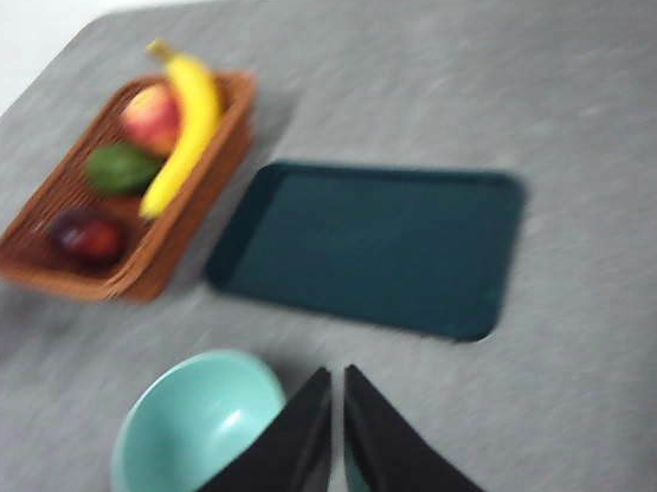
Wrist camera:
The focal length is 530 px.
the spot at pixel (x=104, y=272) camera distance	21.1 inches
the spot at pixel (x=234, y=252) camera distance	19.7 inches
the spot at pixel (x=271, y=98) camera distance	25.0 inches
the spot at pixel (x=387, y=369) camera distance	15.2 inches
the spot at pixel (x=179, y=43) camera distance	31.2 inches
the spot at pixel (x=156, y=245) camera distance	17.9 inches
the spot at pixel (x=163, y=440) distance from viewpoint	14.6 inches
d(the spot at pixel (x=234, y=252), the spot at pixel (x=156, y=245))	2.9 inches
